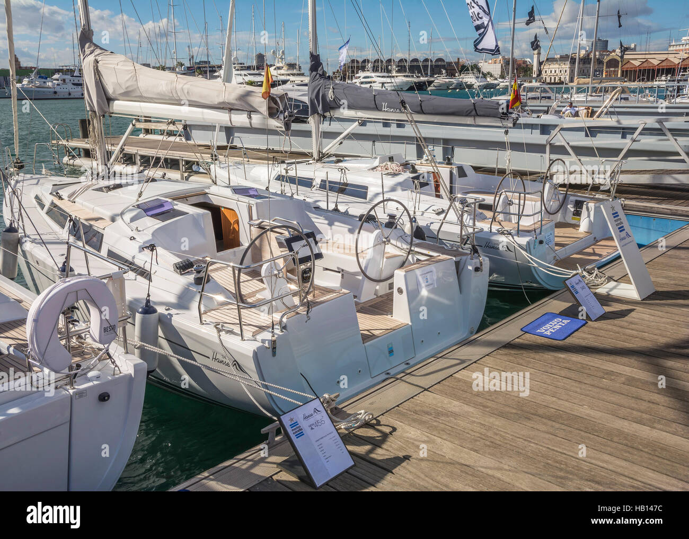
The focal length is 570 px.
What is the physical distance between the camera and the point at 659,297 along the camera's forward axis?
795 cm

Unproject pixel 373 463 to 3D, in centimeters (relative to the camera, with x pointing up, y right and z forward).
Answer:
(-152, 23, 443)

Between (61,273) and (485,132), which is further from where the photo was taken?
(485,132)

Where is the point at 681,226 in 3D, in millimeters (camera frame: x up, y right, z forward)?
(968, 7503, 12586)

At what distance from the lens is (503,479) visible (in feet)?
13.8

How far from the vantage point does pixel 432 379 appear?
578cm

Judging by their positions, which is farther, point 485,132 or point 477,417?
point 485,132

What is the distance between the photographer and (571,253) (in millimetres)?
10336

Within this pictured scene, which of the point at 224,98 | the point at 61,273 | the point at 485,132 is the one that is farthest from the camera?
the point at 485,132

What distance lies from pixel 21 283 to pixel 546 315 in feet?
33.3

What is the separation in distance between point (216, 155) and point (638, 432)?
1163cm

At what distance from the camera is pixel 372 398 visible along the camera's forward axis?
543cm

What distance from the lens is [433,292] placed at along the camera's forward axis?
6.67m

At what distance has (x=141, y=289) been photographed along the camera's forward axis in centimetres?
651

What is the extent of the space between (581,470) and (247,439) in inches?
137

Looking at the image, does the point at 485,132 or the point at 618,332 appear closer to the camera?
the point at 618,332

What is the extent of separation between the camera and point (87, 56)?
364 inches

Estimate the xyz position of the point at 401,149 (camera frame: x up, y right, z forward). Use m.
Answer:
(4.36, 2.07, 20.56)

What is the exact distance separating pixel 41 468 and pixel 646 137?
59.9 ft

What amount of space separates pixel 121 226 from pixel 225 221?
5.15 ft

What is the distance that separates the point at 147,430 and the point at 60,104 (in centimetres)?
6831

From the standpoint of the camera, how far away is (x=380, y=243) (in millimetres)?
7012

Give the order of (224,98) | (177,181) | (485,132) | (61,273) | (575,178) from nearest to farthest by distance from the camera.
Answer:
(61,273) < (224,98) < (177,181) < (575,178) < (485,132)
